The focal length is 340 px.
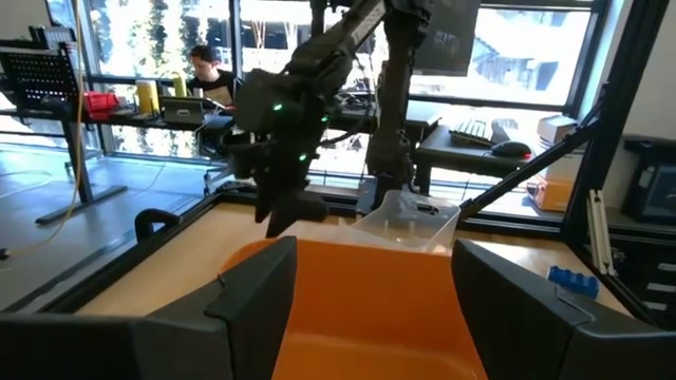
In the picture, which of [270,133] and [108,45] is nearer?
[270,133]

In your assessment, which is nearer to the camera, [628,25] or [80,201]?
[628,25]

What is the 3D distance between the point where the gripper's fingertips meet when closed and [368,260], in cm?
26.1

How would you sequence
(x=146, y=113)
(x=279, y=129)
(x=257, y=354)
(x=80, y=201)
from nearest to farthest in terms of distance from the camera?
(x=257, y=354), (x=279, y=129), (x=146, y=113), (x=80, y=201)

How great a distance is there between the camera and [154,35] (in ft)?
11.218

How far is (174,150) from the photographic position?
3594mm

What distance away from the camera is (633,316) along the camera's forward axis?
480 mm

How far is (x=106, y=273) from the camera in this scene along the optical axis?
0.465m

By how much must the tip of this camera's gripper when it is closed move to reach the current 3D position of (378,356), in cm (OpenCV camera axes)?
(3.1, 16.0, 26.4)

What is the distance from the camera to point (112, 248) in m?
2.179

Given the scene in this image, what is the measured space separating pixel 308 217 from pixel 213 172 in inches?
127.11

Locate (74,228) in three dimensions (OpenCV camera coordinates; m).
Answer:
(-1.882, 0.250, 2.384)

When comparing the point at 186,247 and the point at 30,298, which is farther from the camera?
the point at 30,298

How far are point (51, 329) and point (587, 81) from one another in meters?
4.017

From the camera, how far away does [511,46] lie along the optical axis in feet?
10.466

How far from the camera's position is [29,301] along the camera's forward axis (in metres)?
1.678

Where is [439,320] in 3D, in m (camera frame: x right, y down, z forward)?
(0.108, 0.139, 0.371)

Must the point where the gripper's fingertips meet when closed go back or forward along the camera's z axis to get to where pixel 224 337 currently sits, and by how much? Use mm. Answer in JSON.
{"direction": "back", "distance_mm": 52}

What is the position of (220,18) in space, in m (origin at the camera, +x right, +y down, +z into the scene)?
(-1.177, -1.702, 3.299)

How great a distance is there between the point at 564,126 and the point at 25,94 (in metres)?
3.960

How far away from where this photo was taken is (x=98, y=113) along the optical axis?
6.694 ft

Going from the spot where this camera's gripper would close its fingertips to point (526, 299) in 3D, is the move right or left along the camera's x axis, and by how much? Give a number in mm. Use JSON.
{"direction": "right", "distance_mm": 27}

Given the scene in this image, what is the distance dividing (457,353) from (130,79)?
165.46 inches

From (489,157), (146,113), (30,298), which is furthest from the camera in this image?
(146,113)

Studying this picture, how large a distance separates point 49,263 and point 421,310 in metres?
2.430

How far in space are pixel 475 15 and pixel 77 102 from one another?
7.036 ft

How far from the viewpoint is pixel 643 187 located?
2.941 meters
